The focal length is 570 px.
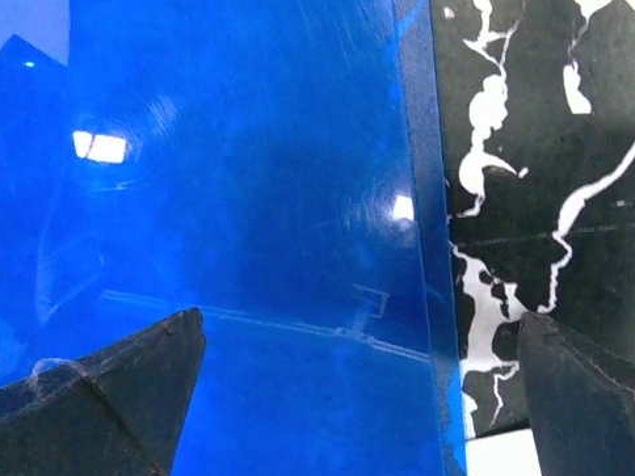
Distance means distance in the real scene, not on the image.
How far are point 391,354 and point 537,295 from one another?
4.7cm

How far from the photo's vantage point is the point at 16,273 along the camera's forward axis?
21.8 cm

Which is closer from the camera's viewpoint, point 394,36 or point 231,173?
point 394,36

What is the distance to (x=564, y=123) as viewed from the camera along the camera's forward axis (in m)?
0.12

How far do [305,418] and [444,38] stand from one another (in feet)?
0.41

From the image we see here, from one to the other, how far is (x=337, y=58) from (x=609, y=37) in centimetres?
6.2

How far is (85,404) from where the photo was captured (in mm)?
95

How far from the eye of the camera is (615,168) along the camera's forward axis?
12.3 centimetres

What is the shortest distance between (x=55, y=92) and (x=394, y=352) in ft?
0.41

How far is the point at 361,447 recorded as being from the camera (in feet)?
0.61

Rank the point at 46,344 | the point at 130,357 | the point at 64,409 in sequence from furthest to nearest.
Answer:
the point at 46,344 → the point at 130,357 → the point at 64,409

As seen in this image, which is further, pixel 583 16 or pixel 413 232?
pixel 413 232

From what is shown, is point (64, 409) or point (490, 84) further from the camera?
point (490, 84)

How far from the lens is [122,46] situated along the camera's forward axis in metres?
0.16

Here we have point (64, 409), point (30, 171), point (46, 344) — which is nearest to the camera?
point (64, 409)

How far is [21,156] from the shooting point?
195 millimetres

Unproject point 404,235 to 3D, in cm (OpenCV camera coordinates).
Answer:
(2.4, -0.1, 15.0)

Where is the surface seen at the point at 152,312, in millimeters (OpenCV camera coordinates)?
(-54, 25, 199)

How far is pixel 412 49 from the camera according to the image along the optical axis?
0.13 m

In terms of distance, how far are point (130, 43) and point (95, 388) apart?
10.2 centimetres

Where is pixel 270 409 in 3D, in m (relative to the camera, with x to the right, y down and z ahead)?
(-0.015, 0.058, 0.194)

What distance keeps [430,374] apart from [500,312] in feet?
0.10

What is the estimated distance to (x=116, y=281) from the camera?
19.9 centimetres
